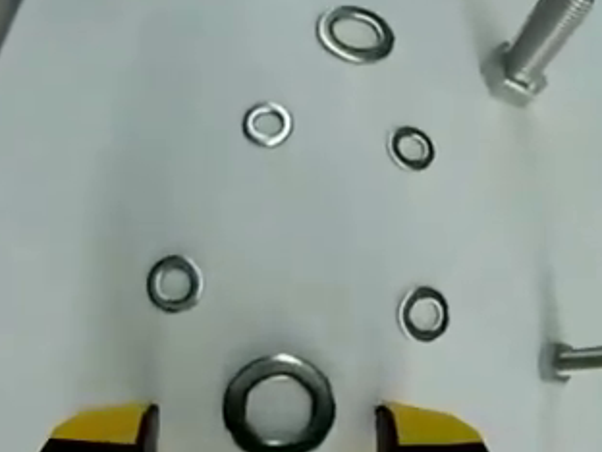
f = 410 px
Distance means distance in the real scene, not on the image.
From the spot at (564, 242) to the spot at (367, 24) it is 0.13 meters.
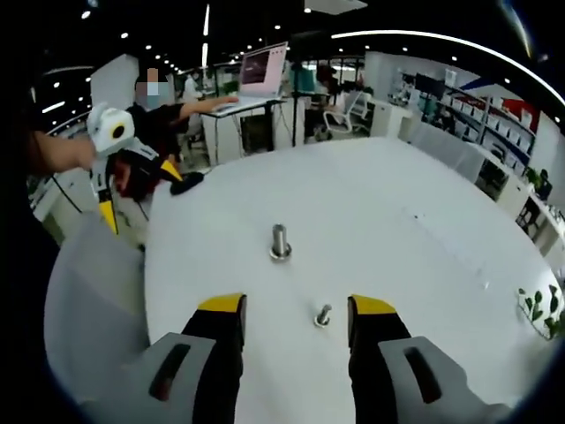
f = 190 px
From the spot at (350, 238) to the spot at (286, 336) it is 0.21 meters.
